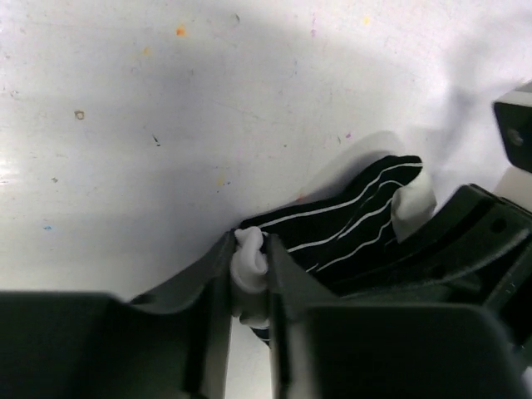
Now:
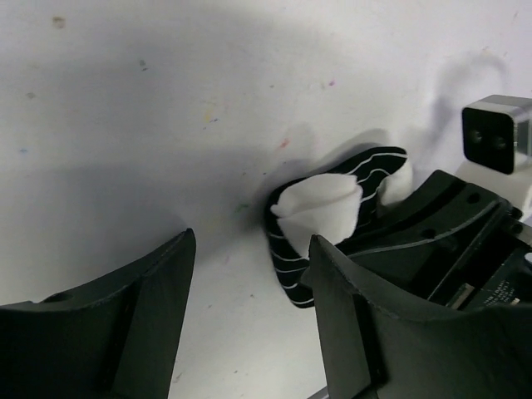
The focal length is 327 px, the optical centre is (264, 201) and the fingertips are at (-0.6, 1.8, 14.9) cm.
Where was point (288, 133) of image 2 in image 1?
[302, 188]
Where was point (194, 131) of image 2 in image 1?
[207, 195]
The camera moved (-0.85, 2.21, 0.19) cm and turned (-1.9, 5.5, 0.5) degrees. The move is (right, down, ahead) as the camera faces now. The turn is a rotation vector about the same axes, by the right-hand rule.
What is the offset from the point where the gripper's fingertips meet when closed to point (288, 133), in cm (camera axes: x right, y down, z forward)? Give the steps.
Match in image 1: (302, 188)
Lens distortion: small
Corrected for the turn = (302, 188) rotated by (1.9, -5.5, -0.5) degrees = (270, 177)
Parallax in y = 177 − 133 = 44 px
Pixels from centre = 177 − 201 = -24 px
Depth = (focal length × move down − pixels from centre × move ahead) / parallax = (327 × 2.21 − (-24) × 0.19) / 44 = (722.67 − (-4.56)) / 44 = 727.23 / 44 = 16.5 cm
Right of the camera = (x − centre x) × depth / focal length = (288 − 264) × 16.5 / 327 = 1.2 cm
Down from the camera = (y − centre y) × depth / focal length = (133 − 201) × 16.5 / 327 = -3.4 cm
Offset = (right, down, depth) − fingertips = (1.2, -3.4, 16.5) − (-0.6, 1.8, 14.9) = (1.8, -5.2, 1.6) cm
Between the fingers? no
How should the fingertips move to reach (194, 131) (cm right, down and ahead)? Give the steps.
Match in image 1: (207, 195)
Lens distortion: small
Corrected for the turn = (207, 195) rotated by (1.9, -5.5, -0.5) degrees = (174, 185)
Parallax in y = 185 − 131 = 54 px
Pixels from centre = 185 − 201 = -16 px
Depth = (focal length × move down − pixels from centre × move ahead) / parallax = (327 × 2.21 − (-16) × 0.19) / 54 = (722.67 − (-3.04)) / 54 = 725.71 / 54 = 13.4 cm
Right of the camera = (x − centre x) × depth / focal length = (194 − 264) × 13.4 / 327 = -2.9 cm
Down from the camera = (y − centre y) × depth / focal length = (131 − 201) × 13.4 / 327 = -2.9 cm
Offset = (right, down, depth) − fingertips = (-2.9, -2.9, 13.4) − (-0.6, 1.8, 14.9) = (-2.3, -4.7, -1.5) cm
Between the fingers? no
